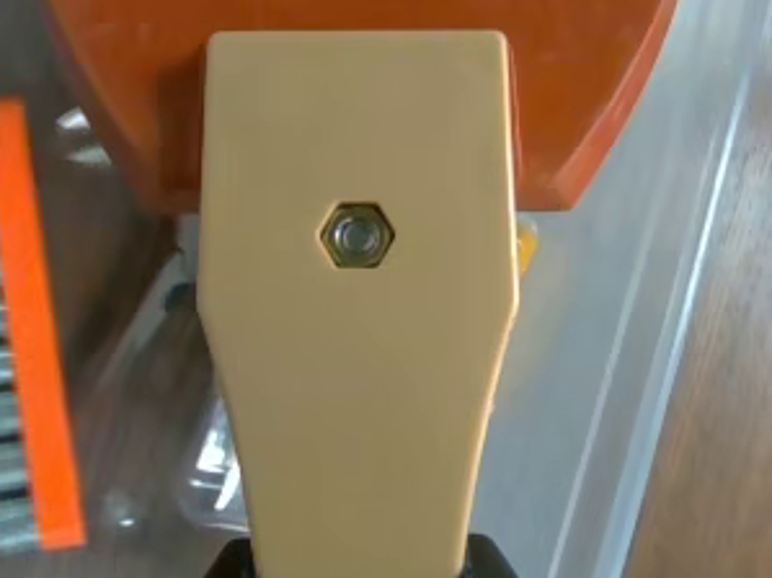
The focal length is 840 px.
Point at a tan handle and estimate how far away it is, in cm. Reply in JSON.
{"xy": [355, 117], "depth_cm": 8.5}
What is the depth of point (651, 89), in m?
0.307
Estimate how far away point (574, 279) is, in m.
0.296
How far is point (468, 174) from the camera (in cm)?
8.4
